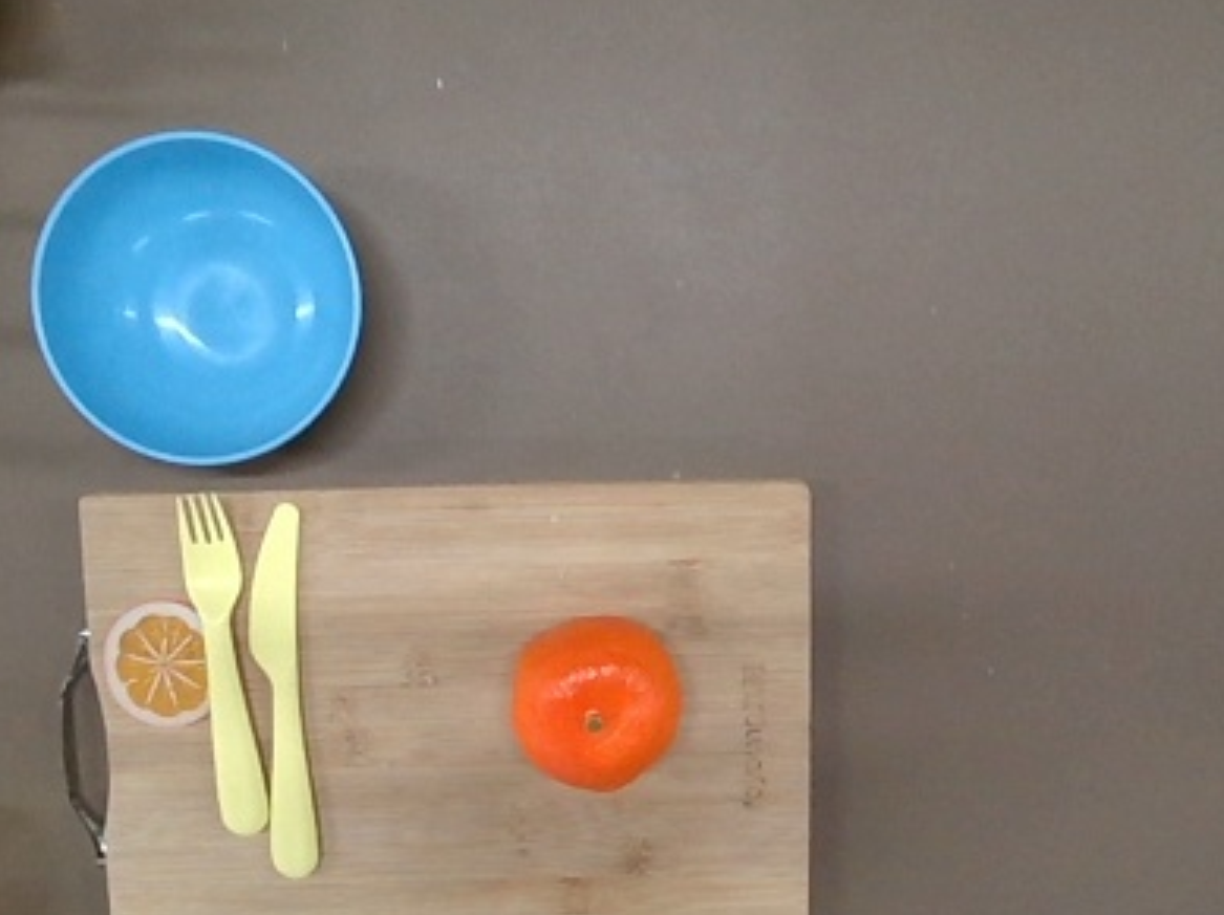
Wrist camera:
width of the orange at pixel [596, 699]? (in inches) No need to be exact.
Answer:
3 in
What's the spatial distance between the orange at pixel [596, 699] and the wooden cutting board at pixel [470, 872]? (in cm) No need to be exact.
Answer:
Around 13 cm, point to point.
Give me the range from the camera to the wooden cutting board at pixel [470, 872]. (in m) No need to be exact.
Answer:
Around 0.57 m.
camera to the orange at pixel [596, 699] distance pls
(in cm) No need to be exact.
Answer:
Close to 50 cm.
